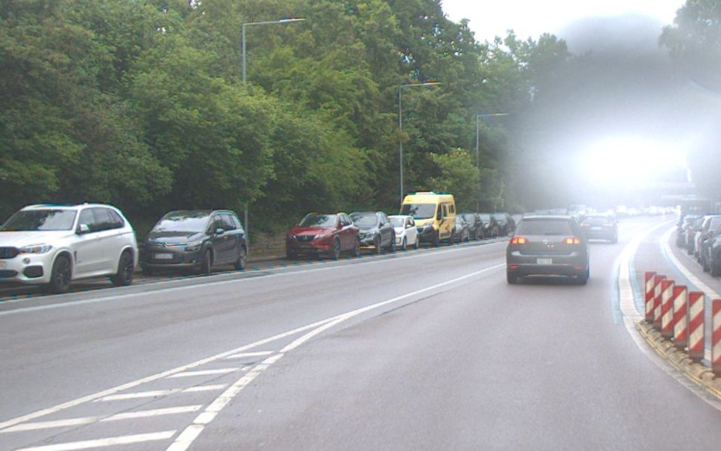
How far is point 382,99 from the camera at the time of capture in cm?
6238

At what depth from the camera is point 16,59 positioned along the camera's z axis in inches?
1201

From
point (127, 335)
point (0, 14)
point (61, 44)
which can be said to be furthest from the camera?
point (0, 14)

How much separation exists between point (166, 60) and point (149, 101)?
59.7 inches

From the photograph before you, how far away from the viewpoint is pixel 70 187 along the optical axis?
35963 millimetres

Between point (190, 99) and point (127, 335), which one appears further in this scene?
point (190, 99)

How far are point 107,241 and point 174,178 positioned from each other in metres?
10.9

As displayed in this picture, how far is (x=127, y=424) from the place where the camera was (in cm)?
899

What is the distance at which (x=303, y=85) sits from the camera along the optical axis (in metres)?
56.9

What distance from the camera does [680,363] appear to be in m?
11.9

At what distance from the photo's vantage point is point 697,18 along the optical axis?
65.2 meters

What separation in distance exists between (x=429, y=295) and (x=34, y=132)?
51.4 feet

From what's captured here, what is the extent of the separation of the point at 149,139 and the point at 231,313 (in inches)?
825

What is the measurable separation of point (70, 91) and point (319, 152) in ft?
44.2

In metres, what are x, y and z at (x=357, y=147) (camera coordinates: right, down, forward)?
(-0.10, -3.48, 57.78)

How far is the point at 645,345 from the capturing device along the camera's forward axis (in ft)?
43.7

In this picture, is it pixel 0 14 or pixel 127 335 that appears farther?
pixel 0 14

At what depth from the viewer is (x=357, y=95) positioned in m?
58.3

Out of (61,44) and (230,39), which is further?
(230,39)

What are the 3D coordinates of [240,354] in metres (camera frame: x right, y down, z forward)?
(-1.27, 1.31, 13.42)

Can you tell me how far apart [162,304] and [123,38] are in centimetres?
2222

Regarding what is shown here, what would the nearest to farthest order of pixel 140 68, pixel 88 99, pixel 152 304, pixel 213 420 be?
1. pixel 213 420
2. pixel 152 304
3. pixel 88 99
4. pixel 140 68

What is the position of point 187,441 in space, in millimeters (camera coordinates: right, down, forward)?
(-1117, 1349, 8250)
